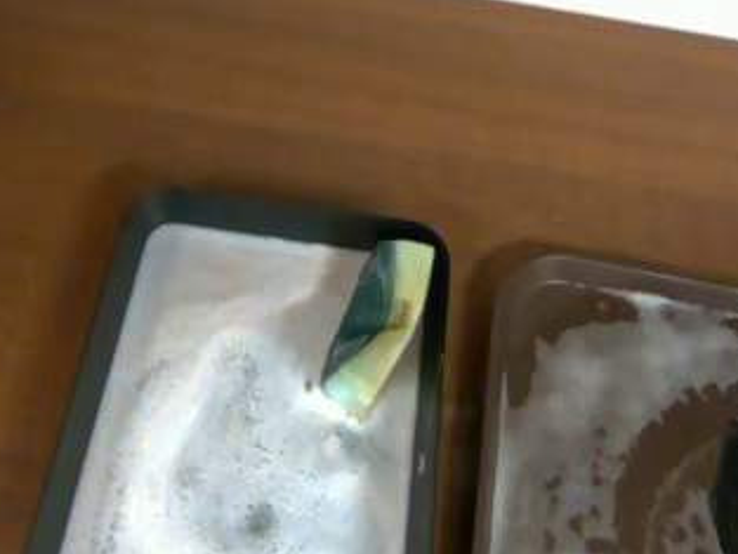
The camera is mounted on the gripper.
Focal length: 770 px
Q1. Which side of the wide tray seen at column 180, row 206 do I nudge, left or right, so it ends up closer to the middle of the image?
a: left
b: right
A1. a

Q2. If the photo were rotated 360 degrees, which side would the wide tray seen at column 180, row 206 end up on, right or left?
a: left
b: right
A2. a

